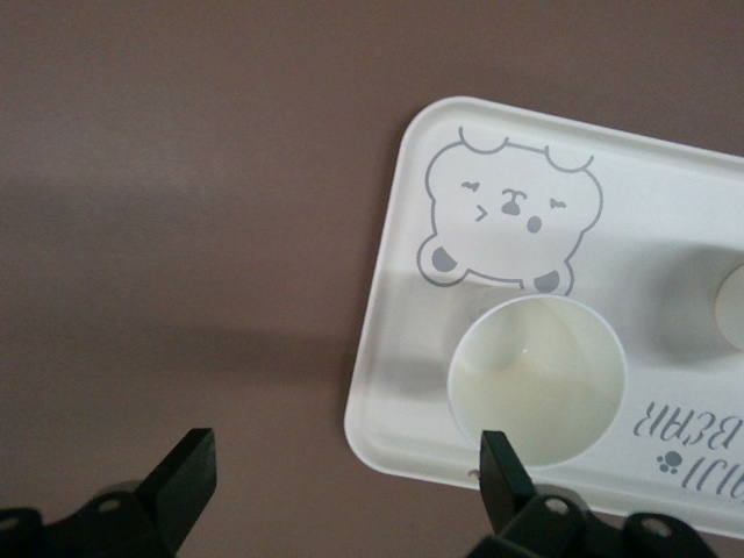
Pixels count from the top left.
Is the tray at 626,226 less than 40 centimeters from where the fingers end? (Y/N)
Y
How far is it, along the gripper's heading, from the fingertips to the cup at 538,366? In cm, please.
Close to 10.4 centimeters.
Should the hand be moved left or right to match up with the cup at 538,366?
Hmm, right.
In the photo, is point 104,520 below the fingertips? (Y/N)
Y.
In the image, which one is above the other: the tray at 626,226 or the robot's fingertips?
The tray at 626,226 appears above the robot's fingertips in the image.
